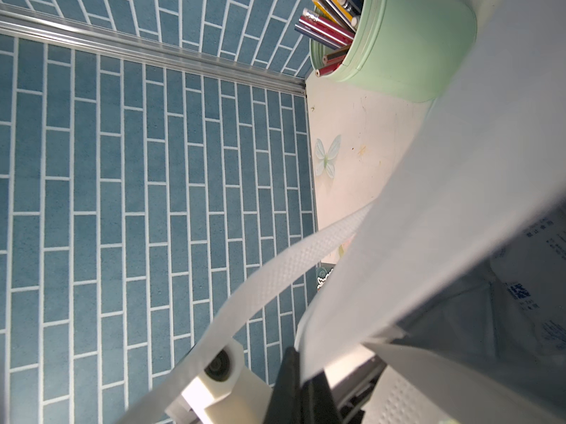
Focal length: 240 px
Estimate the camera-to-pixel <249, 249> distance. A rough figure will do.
24 inches
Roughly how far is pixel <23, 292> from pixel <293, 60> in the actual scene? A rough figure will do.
28 inches
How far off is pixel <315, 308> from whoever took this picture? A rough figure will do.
4 inches
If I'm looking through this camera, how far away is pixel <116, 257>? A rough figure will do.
19 inches
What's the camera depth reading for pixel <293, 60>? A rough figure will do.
25 inches
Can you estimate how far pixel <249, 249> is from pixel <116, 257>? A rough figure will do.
11 inches
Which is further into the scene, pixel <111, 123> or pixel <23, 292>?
pixel <111, 123>
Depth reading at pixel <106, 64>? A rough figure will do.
21 inches
